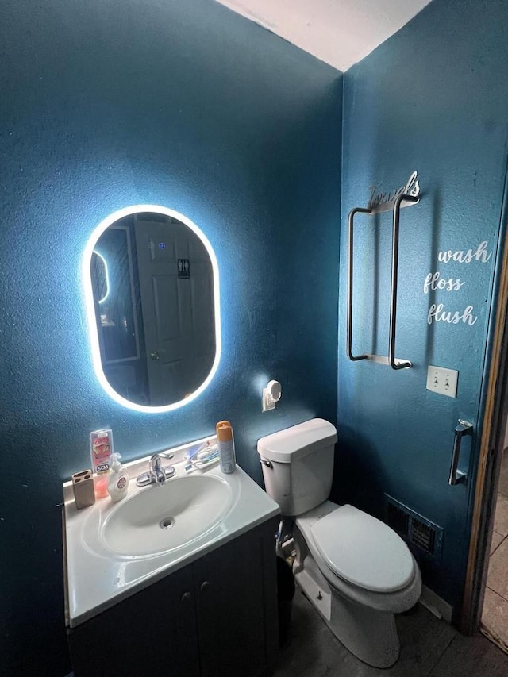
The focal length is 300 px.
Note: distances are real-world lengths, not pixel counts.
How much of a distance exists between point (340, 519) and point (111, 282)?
4.51 feet

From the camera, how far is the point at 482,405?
1.12 m

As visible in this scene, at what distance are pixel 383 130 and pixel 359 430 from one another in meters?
1.44

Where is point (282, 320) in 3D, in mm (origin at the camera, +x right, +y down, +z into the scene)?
(141, -89, 1463)

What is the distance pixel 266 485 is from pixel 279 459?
20 centimetres

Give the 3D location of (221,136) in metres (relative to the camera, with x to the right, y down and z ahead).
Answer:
(-0.13, -0.81, 1.20)

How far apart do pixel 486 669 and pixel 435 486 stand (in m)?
0.66

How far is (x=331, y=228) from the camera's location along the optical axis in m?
1.55

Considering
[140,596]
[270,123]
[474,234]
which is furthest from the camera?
[270,123]

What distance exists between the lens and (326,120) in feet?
4.72

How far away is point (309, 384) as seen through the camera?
1.61 metres

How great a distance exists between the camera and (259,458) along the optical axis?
1.50 metres

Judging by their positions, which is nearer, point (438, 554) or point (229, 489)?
point (229, 489)

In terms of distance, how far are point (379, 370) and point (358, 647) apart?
1137mm

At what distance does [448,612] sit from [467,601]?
133 millimetres

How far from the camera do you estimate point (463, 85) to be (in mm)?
1059

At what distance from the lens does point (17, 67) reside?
2.83 feet

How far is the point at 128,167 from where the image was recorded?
3.42 ft

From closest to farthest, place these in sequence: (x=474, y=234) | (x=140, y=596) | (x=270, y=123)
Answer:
(x=140, y=596), (x=474, y=234), (x=270, y=123)

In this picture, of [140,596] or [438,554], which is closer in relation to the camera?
[140,596]

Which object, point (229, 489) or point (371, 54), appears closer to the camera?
point (229, 489)

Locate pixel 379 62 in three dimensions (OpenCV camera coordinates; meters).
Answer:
(0.54, -1.19, 1.30)

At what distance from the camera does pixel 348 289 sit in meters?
1.46
